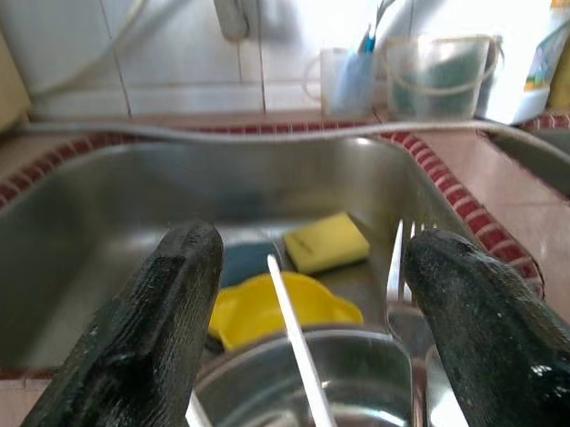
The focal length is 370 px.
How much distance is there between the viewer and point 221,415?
12.8 centimetres

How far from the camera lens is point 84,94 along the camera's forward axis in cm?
49.5

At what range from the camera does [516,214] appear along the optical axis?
26.7 centimetres

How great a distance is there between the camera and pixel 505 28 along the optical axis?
39.1 cm

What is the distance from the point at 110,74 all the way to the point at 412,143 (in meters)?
0.393

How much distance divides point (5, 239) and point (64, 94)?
258 mm

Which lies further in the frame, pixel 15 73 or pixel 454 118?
pixel 15 73

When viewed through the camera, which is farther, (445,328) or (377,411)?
(377,411)

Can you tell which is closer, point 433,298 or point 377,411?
point 433,298

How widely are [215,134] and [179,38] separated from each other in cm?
13.7

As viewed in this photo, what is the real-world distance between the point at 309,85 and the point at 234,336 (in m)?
0.335

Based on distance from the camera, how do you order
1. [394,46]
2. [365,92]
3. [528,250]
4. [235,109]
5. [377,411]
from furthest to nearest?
[235,109]
[365,92]
[394,46]
[528,250]
[377,411]

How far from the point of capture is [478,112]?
44.0 centimetres

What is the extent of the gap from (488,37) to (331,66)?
0.558 ft

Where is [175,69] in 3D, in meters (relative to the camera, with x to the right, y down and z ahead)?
(-0.145, -0.190, 0.482)

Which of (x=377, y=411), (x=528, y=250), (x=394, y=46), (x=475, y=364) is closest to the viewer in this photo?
(x=475, y=364)

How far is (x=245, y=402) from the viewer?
0.443ft

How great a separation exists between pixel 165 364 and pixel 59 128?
481 mm

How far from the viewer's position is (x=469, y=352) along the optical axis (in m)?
0.072

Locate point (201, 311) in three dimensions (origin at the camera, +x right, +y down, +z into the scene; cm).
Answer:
(-1.9, 2.2, 8.5)

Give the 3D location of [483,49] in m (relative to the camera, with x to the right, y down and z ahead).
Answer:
(0.208, -0.173, 0.381)

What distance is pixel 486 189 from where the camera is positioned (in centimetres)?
30.0

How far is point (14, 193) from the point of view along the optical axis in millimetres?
342
